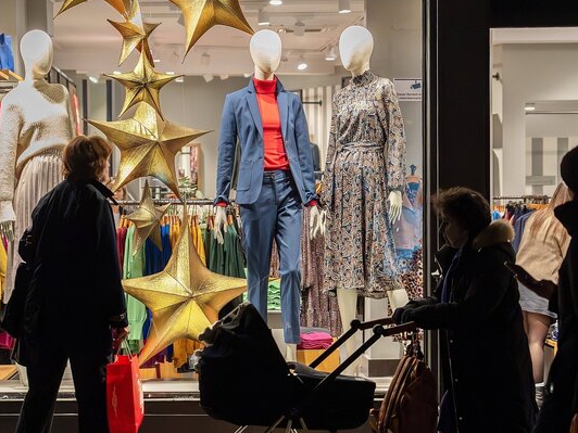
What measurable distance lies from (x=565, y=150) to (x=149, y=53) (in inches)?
90.8

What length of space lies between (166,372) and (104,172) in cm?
160

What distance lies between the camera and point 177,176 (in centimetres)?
498

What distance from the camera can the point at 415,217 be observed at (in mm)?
4946

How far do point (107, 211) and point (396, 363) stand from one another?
223 centimetres

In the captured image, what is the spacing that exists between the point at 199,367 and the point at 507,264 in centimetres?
125

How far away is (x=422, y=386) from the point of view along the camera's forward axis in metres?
3.27

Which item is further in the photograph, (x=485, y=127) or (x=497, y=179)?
(x=497, y=179)

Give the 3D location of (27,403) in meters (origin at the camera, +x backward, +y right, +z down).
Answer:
(-3.69, -1.17, 0.84)

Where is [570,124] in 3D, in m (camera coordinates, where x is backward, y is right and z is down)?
(-4.41, 1.45, -0.48)

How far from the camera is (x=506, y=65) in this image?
188 inches

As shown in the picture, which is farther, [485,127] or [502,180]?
[502,180]

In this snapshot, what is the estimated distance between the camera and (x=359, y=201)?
4865 mm

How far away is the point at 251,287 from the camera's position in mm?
4816

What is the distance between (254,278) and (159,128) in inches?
40.1

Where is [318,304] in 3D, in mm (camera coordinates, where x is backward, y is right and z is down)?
(-5218, 185, 548)

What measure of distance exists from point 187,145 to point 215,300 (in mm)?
949

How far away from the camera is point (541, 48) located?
4.83 meters

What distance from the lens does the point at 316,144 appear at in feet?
16.7

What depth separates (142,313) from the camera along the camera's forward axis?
5.05 m
